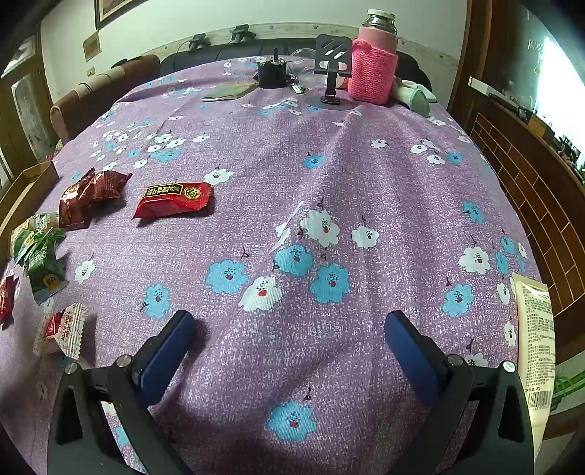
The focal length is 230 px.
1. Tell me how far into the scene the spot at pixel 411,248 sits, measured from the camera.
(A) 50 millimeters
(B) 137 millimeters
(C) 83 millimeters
B
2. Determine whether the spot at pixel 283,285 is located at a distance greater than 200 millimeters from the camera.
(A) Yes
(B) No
B
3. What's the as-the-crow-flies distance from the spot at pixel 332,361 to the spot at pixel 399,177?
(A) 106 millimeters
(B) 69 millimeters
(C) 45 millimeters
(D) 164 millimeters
D
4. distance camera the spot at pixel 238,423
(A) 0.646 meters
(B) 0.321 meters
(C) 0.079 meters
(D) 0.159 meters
C
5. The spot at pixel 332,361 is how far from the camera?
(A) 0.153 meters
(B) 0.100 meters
B
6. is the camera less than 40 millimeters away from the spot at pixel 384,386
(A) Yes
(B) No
B
